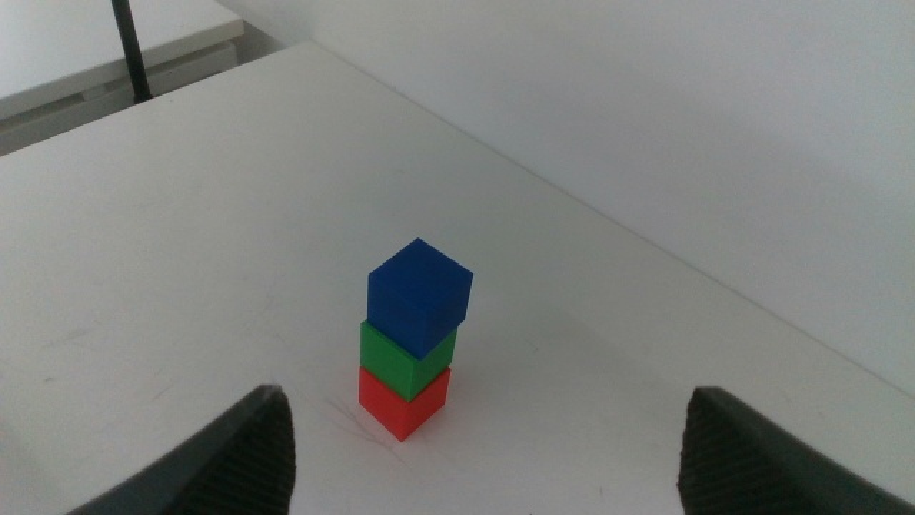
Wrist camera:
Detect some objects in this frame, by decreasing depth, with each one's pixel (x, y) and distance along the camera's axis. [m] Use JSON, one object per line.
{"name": "red cube", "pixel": [399, 417], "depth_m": 0.491}
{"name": "green cube", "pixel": [408, 375], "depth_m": 0.449}
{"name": "blue cube", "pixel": [416, 298], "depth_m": 0.406}

